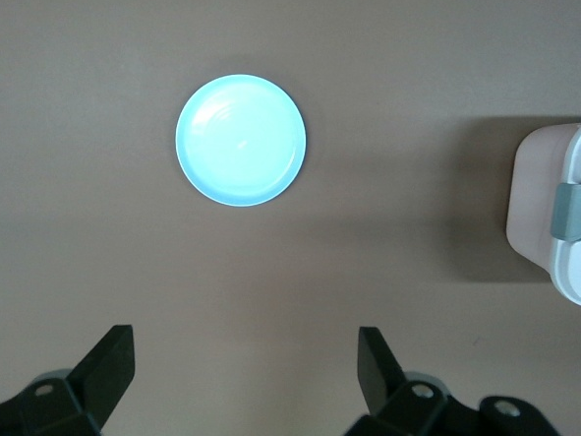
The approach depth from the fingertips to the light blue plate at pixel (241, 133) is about 0.398m.
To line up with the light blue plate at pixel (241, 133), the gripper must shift left.
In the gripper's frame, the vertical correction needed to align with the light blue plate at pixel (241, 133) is 0.130m up.
